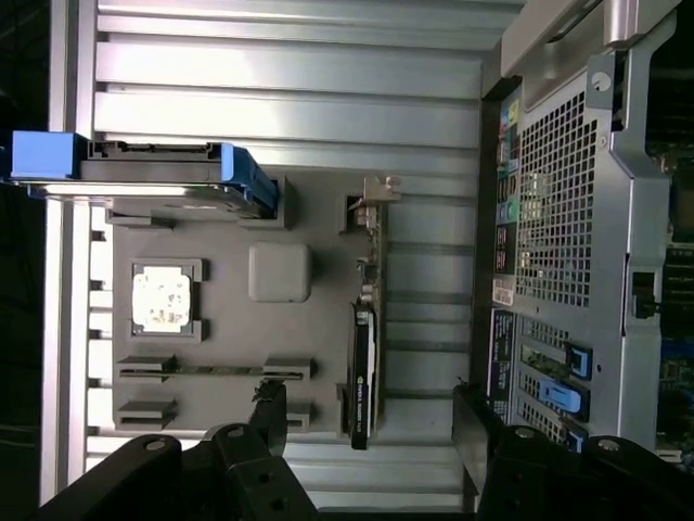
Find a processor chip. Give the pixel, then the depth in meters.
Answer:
(163, 299), 0.324 meters

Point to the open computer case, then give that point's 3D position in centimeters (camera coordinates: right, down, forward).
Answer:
(564, 216), at (12.1, -2.7, 23.4)

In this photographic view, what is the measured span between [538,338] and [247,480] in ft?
0.851

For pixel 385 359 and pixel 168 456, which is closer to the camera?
pixel 168 456

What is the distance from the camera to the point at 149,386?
340 millimetres

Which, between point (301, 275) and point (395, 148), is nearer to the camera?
point (301, 275)

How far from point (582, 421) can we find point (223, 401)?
0.257 m

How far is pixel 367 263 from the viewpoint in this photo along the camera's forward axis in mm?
283

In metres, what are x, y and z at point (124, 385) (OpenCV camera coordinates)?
(-0.178, 0.096, 0.340)

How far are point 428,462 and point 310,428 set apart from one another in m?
0.103

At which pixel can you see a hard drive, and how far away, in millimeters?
(141, 175), 189 millimeters

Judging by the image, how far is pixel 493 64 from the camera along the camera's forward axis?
1.010ft

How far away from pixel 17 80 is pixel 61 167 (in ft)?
4.453

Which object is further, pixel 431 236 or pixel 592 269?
pixel 431 236

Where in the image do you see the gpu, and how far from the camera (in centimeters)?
(363, 359), 26.8 centimeters

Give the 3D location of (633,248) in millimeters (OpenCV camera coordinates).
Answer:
(122, -8, 179)

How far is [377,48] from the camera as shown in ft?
1.121

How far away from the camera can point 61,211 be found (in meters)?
0.339

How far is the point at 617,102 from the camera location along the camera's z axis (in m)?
0.196

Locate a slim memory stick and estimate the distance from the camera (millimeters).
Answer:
(211, 370), 326 millimeters

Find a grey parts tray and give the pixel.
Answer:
[228, 326]

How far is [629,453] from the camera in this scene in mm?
92

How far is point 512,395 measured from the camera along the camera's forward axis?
33.3cm
